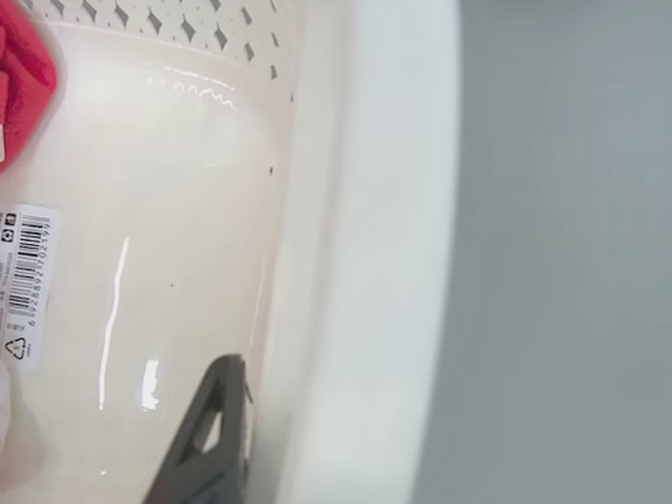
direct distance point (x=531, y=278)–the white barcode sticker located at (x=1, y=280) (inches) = 6.8
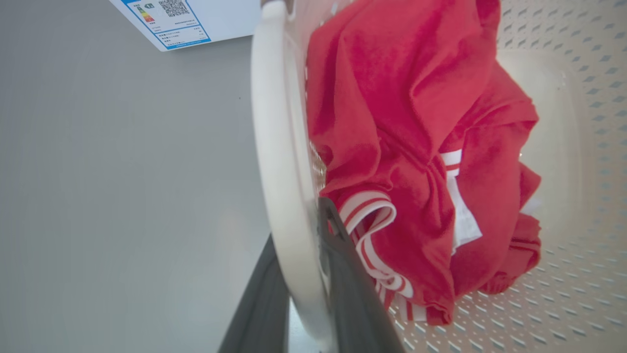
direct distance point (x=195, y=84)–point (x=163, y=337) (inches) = 9.8
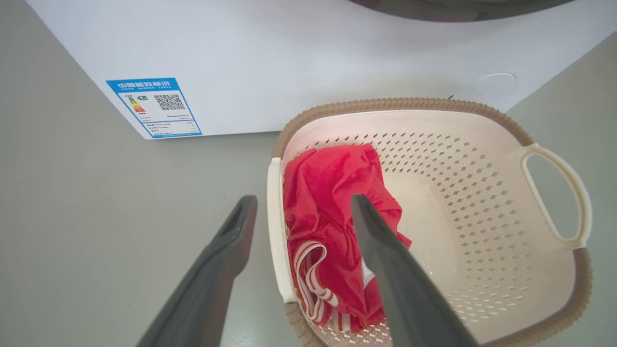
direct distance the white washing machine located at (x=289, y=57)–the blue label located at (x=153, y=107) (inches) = 6.9
